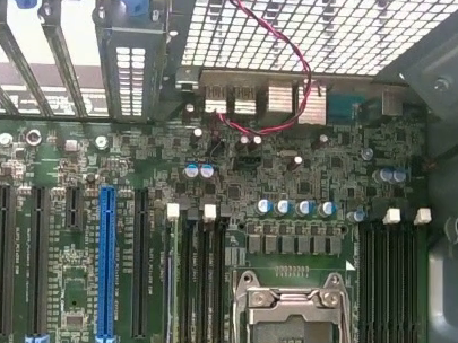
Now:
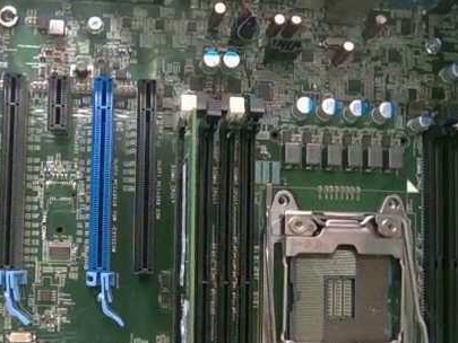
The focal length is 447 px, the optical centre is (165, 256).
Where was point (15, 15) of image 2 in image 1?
[39, 136]
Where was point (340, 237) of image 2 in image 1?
[291, 309]
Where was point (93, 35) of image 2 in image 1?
[99, 150]
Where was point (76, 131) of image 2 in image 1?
[86, 226]
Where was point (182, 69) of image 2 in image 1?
[169, 176]
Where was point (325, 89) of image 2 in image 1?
[281, 190]
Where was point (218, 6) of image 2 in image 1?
[196, 131]
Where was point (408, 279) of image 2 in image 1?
[345, 339]
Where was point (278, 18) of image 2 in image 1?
[243, 139]
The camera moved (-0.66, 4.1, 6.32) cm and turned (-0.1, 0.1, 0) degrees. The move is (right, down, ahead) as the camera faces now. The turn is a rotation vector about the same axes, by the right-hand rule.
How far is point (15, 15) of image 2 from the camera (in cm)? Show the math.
Same point in image 1: (39, 136)
Lens distortion: small
Corrected for the turn = (39, 136) rotated by (0.1, -0.1, 0) degrees = (38, 135)
Parallax in y = 135 - 15 = 120 px
Pixels from centre = 135 - 256 = -121 px
Depth = (focal length * move down - pixels from centre * move ahead) / parallax = (447 * 4.1 - (-121) * 6.32) / 120 = (1832.7 - (-764.72)) / 120 = 2597.42 / 120 = 21.6 cm
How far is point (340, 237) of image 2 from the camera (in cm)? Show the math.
Same point in image 1: (291, 309)
Lens distortion: small
Corrected for the turn = (291, 309) rotated by (0.1, -0.1, 0) degrees = (290, 308)
Parallax in y = 308 - 237 = 71 px
Pixels from centre = 308 - 256 = 52 px
Depth = (focal length * move down - pixels from centre * move ahead) / parallax = (447 * 4.1 - 52 * 6.32) / 71 = (1832.7 - 328.64) / 71 = 1504.06 / 71 = 21.2 cm
